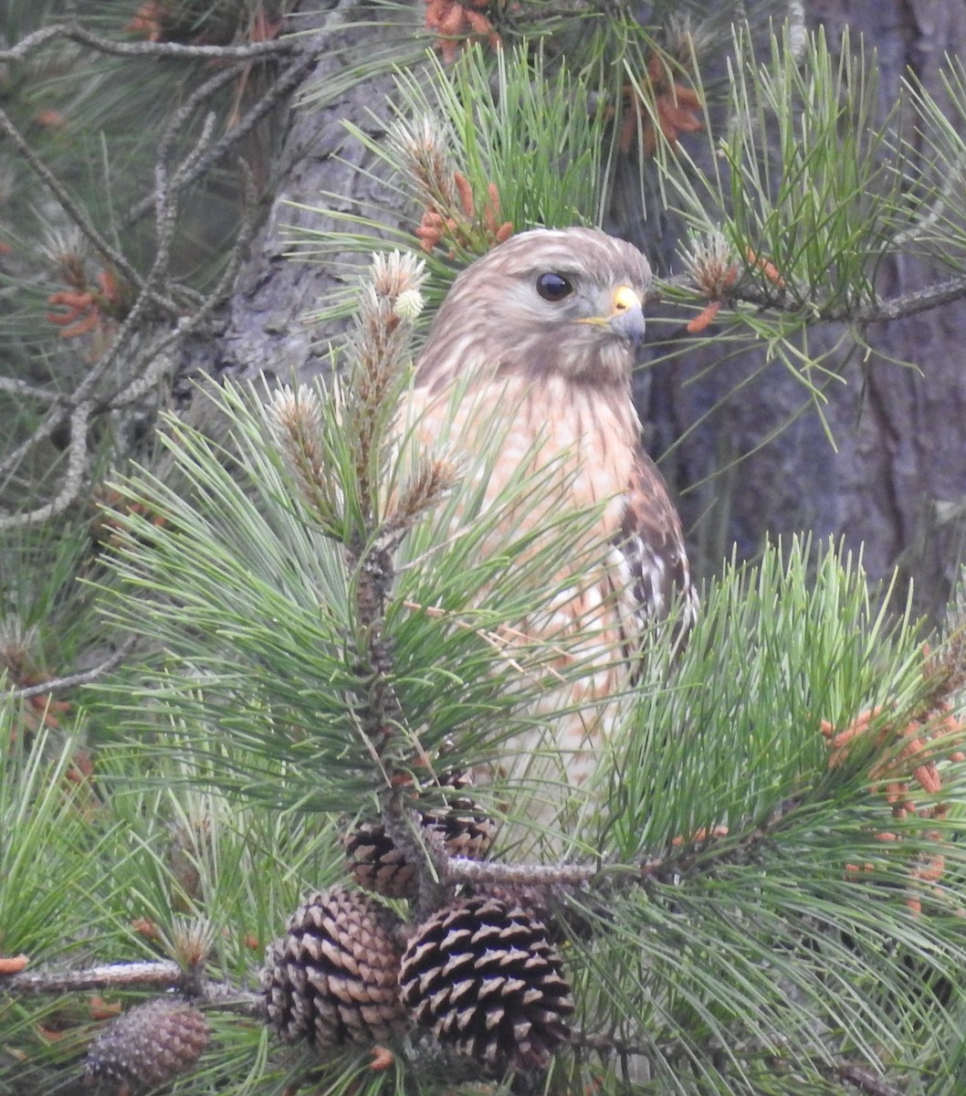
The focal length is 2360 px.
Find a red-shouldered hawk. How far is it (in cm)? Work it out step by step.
Position in the image: (575, 429)
Opposite edges: (518, 237), (588, 772)
Apparent span = √((588 - 518)² + (772 - 237)²) = 540 px
True span ≈ 23.6 cm
Depth = focal length · true span / apparent span = 2360 · 23.6 / 540 = 103.1 cm
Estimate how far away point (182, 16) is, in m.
1.348
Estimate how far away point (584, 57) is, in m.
1.094
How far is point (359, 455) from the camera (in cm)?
67.2
